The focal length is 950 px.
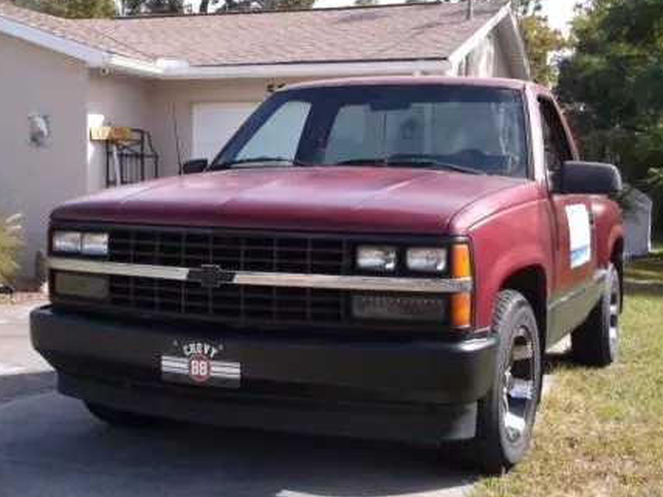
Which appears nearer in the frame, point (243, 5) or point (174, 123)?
point (174, 123)

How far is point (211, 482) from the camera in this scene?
418cm

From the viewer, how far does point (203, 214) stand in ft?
12.9

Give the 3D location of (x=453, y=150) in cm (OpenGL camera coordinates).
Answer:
(63, 50, -488)

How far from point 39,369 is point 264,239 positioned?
3.37 metres

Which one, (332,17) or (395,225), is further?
(332,17)

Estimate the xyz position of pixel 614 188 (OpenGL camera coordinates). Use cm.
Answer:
(148, 32, -492)

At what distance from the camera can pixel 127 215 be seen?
13.6 feet

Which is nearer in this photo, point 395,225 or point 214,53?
point 395,225

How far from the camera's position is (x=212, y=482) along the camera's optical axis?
13.7 ft

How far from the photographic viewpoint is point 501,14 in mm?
14994

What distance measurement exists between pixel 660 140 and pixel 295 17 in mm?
6732

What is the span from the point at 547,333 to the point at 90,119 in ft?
26.4

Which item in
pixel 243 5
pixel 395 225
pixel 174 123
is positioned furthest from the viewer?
pixel 243 5

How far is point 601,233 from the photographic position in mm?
6578

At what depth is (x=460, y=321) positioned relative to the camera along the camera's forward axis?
3.67 metres

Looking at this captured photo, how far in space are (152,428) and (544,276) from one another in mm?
2175

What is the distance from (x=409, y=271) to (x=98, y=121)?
8.78 m

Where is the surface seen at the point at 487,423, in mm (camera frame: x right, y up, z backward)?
(644, -724, -3934)

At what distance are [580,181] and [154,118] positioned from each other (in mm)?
9137

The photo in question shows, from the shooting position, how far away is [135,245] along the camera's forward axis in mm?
4113

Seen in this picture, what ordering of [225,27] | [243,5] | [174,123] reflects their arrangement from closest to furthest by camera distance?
[174,123] → [225,27] → [243,5]

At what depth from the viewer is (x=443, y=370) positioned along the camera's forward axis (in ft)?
11.8
